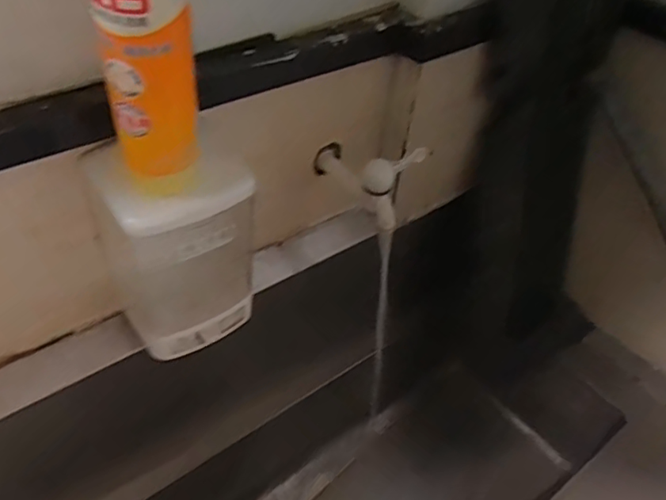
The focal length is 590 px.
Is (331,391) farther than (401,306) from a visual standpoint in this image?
No

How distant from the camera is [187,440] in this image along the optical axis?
0.923m

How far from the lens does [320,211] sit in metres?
0.712

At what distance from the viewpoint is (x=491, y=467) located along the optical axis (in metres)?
0.975

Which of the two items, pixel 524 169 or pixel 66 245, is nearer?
pixel 66 245

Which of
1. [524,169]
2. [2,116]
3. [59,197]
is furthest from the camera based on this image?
[524,169]

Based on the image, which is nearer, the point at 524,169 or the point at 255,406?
the point at 524,169

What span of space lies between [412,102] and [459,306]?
1.554 ft

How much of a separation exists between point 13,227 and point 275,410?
521 mm

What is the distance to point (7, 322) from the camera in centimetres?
53.7

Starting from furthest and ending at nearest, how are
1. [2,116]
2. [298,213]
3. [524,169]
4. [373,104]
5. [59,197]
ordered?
[524,169] > [298,213] > [373,104] > [59,197] > [2,116]

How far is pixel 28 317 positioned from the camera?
0.545m

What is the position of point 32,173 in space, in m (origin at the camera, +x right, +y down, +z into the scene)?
(-0.242, -0.061, 0.473)

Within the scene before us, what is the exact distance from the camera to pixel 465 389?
1076 mm

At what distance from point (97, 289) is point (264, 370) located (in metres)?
0.393

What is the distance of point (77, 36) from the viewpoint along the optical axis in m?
0.417

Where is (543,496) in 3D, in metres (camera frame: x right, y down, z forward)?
(0.334, 0.390, 0.930)

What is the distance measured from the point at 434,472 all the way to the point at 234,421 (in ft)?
1.118

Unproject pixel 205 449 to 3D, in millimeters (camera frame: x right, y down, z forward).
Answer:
(-201, 315, 927)

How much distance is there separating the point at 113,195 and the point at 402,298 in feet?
2.267

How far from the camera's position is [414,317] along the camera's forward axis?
1062 mm

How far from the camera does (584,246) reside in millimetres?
843

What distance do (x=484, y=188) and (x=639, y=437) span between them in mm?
410
